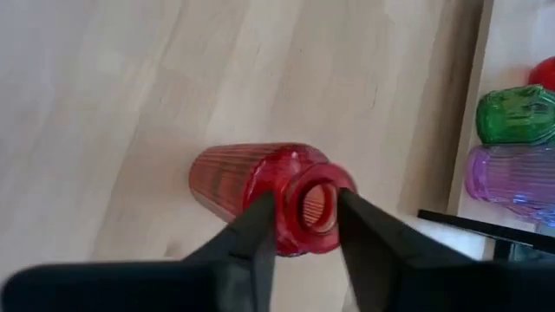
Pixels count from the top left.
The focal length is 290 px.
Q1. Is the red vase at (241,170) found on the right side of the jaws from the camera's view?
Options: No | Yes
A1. No

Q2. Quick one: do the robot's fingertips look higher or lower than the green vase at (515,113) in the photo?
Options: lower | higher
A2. lower

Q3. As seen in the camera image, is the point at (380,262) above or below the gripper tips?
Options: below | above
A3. below

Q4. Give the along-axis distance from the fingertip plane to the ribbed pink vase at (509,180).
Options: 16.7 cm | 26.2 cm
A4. 16.7 cm

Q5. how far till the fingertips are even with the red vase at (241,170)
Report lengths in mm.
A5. 22 mm

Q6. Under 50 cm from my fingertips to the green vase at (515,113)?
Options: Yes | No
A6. Yes

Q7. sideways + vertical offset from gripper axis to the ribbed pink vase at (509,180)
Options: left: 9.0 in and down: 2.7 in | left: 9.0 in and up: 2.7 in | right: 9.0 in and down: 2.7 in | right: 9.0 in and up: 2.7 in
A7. right: 9.0 in and down: 2.7 in

